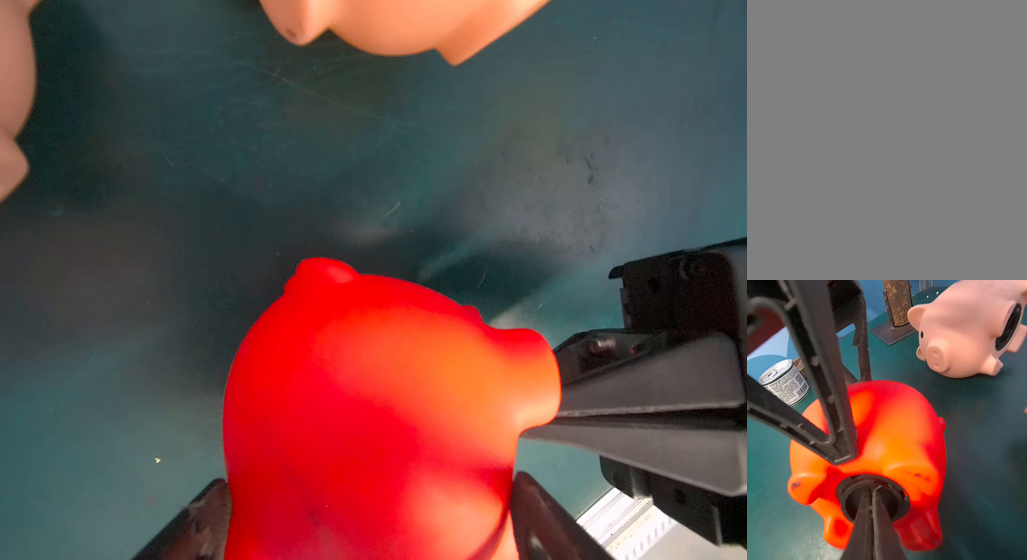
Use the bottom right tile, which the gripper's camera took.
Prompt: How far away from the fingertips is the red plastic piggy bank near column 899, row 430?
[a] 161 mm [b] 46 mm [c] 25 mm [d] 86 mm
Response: [b]

